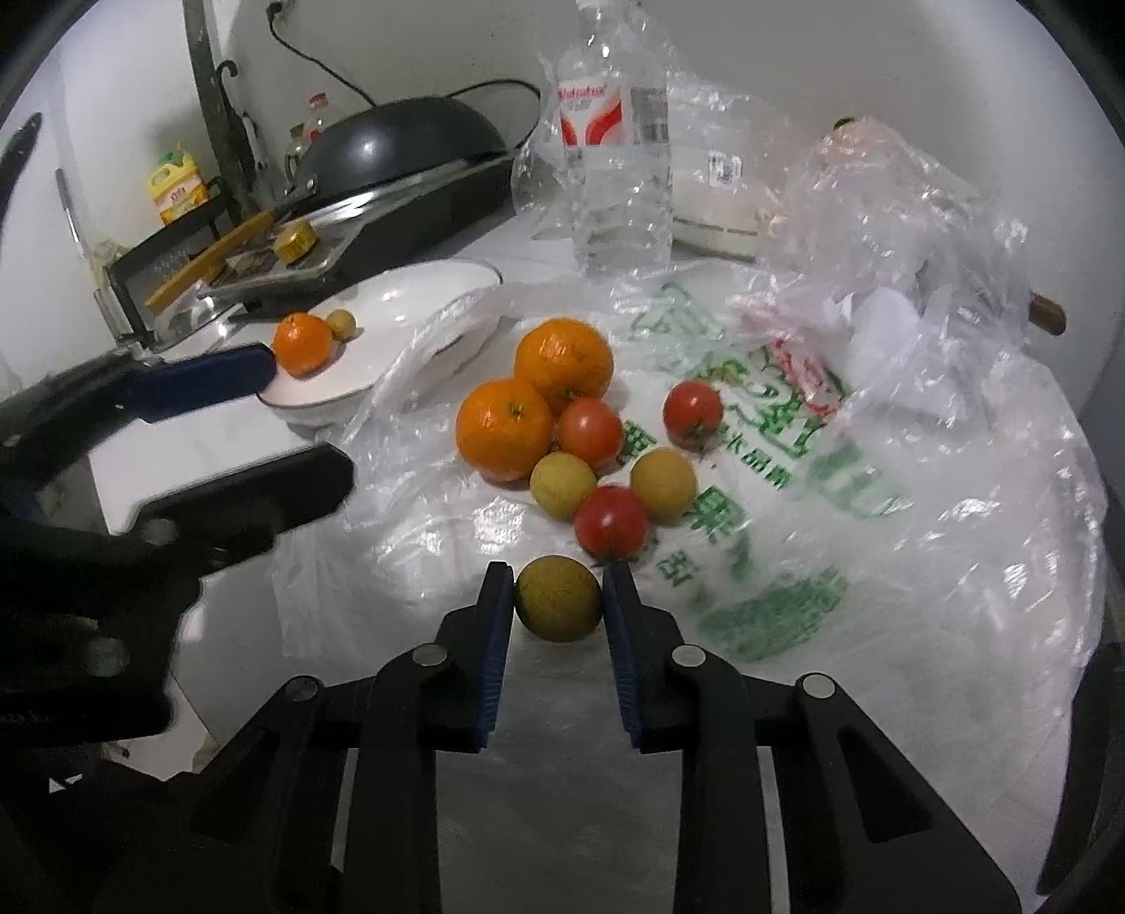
Input: Could you tell me the width of the cherry tomato near (611,522)?
Output: Approximately 2.5cm.
Input: Of the round yellow-green fruit near (556,588) and the cherry tomato near (611,522), which is a longer way from the camera?
Output: The cherry tomato.
Input: Which object, the small yellow fruit near (564,480) or the white plate near (388,303), has more distance to the camera?
Output: The white plate.
